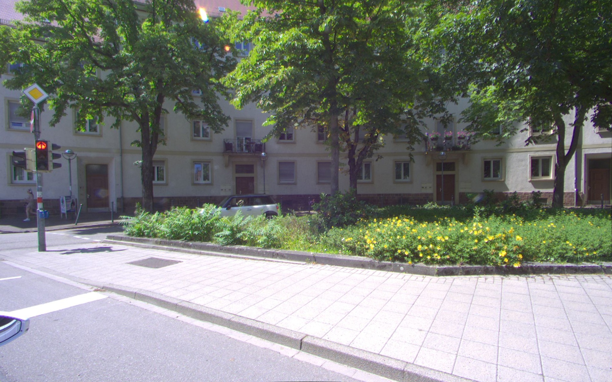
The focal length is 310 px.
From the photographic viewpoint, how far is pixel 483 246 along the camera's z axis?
16.2 feet

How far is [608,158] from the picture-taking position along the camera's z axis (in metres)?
20.8

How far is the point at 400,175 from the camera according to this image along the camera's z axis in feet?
81.6

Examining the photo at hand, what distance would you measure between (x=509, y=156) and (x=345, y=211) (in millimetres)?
20307

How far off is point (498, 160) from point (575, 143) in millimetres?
4992

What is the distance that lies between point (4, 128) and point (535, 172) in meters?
33.8

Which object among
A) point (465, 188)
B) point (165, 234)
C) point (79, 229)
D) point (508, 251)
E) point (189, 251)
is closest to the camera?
point (508, 251)

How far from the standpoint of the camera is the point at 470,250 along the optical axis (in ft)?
16.1

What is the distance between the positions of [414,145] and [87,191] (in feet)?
75.4

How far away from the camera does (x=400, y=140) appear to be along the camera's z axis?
2426 cm

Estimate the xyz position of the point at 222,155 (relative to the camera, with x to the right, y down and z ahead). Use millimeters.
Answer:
(-6165, -2913, 22893)

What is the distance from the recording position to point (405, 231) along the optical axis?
5.56 meters

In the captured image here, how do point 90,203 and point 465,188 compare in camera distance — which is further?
point 465,188

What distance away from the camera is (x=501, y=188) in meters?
22.7

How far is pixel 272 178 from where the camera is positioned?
23.8 meters

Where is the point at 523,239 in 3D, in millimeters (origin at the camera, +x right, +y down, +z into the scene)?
(3439, 648, 4953)

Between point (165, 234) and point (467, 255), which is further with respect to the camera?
point (165, 234)

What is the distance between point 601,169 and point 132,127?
3156 centimetres

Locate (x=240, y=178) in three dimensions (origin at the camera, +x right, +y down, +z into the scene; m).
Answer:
(-4.94, -1.34, 23.50)

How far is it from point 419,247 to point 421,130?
68.4ft

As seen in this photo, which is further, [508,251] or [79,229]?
[79,229]

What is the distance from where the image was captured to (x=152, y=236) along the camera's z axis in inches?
368

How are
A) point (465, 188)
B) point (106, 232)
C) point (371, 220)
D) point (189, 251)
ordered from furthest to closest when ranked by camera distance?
point (465, 188), point (106, 232), point (189, 251), point (371, 220)
